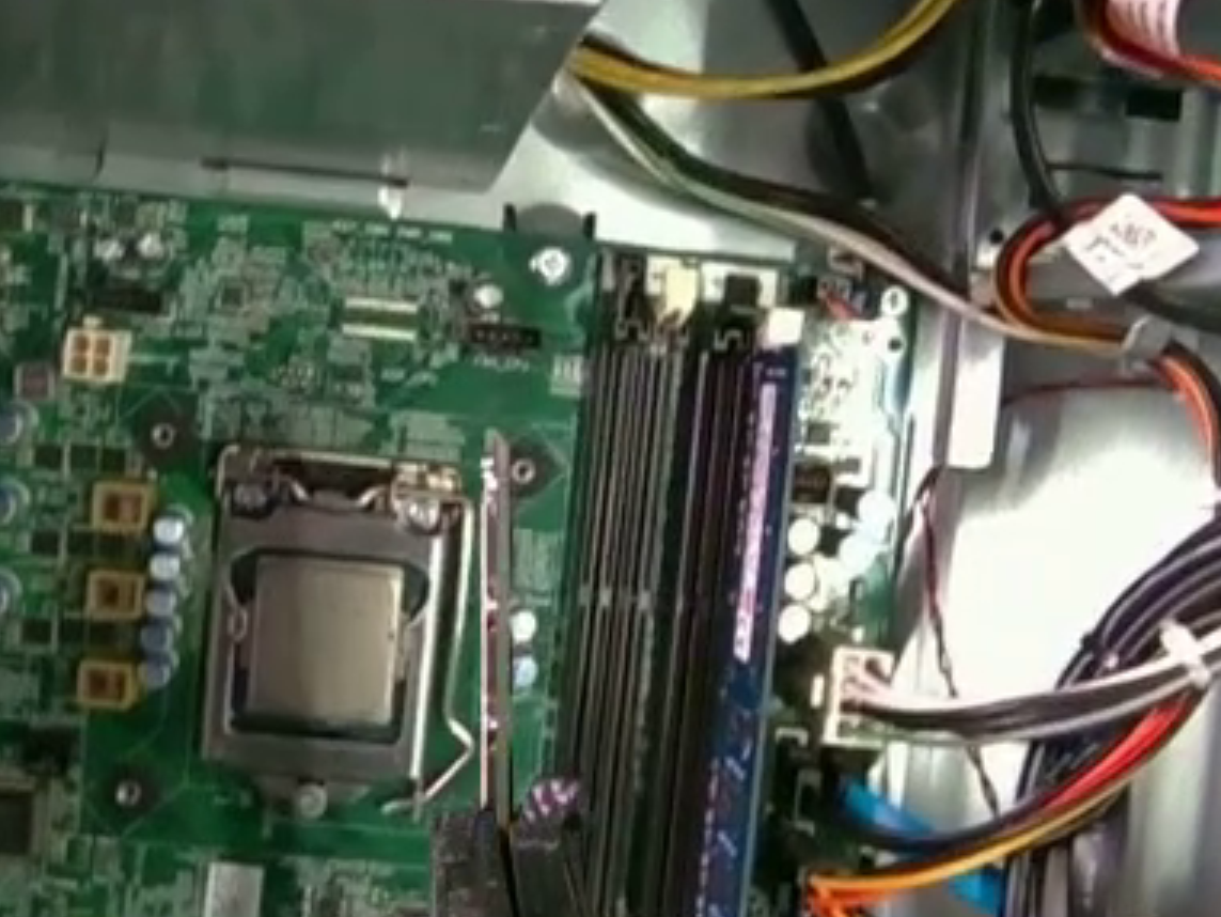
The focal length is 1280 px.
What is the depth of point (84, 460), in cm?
26.5
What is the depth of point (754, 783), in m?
0.24
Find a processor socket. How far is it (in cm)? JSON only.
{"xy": [334, 604], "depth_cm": 26.1}
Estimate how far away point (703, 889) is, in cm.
25.6
